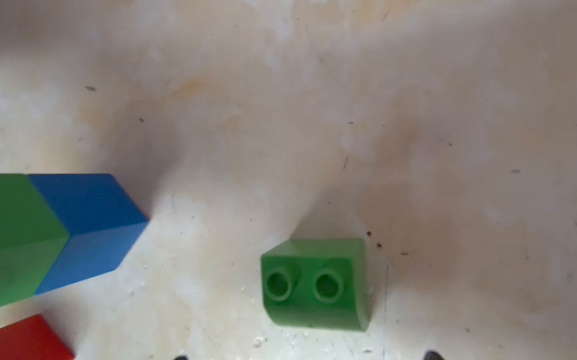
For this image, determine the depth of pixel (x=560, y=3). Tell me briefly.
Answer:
Somewhere near 0.109 meters.
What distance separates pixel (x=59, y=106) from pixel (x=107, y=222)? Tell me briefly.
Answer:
Just about 0.076 meters.
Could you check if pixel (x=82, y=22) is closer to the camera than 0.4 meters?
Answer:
Yes
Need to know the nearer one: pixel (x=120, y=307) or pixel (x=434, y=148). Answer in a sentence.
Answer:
That would be pixel (x=434, y=148).
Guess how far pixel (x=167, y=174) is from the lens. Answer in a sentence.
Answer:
The camera is 0.159 meters from pixel (x=167, y=174).
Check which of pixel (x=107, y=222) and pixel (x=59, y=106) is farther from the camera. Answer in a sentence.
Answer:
The more distant is pixel (x=59, y=106).
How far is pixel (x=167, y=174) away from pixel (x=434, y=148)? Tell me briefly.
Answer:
Looks like 0.115 meters.
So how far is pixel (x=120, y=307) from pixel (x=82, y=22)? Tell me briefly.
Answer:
Approximately 0.133 meters.
